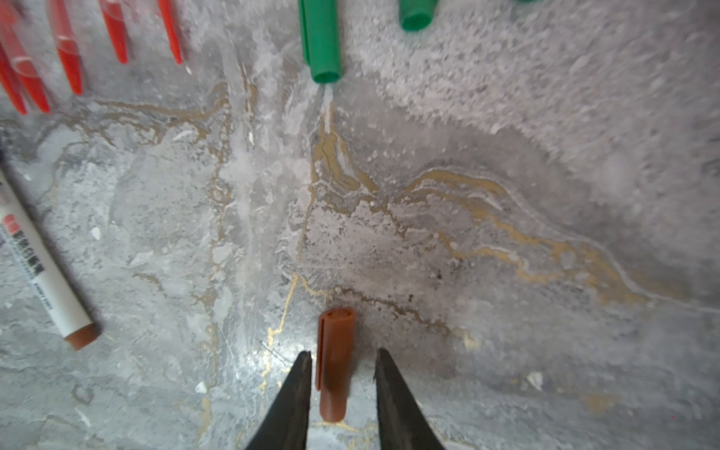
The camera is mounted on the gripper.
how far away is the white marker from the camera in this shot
11.9 cm
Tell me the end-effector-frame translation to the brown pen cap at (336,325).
0.1 cm to the left, 1.3 cm up and 0.6 cm forward
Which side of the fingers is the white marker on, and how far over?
13.1 cm to the left
